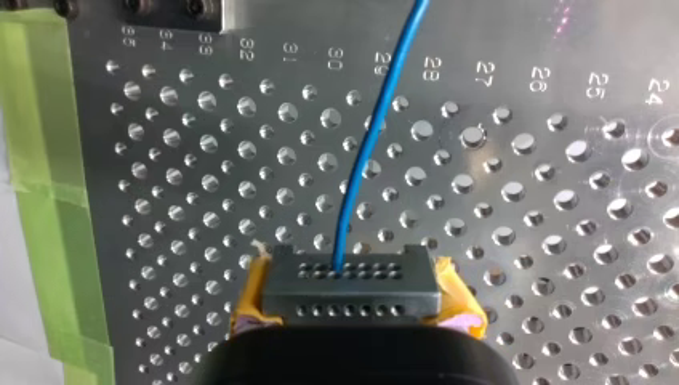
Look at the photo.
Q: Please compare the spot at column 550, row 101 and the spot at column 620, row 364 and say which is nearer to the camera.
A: The spot at column 550, row 101.
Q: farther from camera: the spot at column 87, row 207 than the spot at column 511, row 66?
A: Yes.
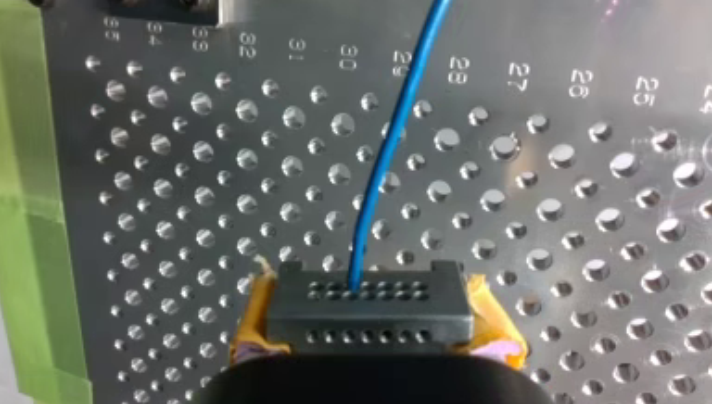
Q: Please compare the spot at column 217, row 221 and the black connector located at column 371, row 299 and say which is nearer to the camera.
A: The black connector located at column 371, row 299.
